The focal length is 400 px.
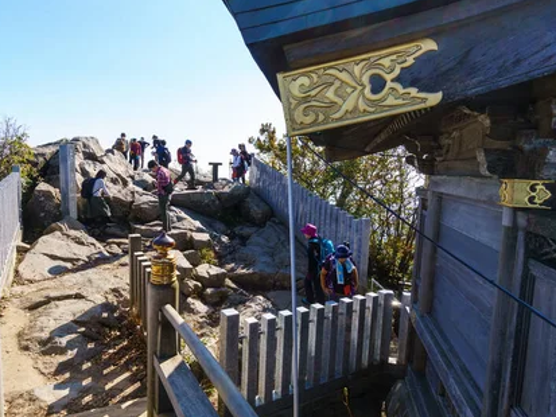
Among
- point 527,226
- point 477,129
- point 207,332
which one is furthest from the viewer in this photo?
point 207,332

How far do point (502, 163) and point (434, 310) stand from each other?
232cm

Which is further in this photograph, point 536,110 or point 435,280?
point 435,280

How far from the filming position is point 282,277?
882 cm

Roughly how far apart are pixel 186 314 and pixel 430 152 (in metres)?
4.65

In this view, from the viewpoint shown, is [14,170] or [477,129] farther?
[14,170]

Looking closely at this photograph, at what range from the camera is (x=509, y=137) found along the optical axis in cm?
208

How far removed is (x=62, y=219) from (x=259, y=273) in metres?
5.47

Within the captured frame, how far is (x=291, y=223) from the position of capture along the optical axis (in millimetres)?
2261

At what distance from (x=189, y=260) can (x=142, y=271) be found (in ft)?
12.1

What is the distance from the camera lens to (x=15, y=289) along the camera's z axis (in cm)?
634

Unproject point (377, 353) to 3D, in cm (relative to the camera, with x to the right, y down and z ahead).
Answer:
(121, 179, 509)

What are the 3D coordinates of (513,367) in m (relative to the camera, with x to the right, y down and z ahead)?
(1.25, 0.86, 2.29)

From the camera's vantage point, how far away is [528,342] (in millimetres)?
2268

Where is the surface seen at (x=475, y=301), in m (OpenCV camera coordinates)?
(1.38, 0.66, 2.98)

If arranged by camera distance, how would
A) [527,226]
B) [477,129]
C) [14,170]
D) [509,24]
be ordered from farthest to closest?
[14,170], [477,129], [527,226], [509,24]

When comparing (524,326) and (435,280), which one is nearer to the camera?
(524,326)

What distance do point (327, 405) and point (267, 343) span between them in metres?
1.31

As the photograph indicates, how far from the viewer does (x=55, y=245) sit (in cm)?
821

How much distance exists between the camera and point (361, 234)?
24.7 ft

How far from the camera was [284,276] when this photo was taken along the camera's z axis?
8834 mm

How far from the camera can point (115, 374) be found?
4652 mm

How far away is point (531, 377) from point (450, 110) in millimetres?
1492
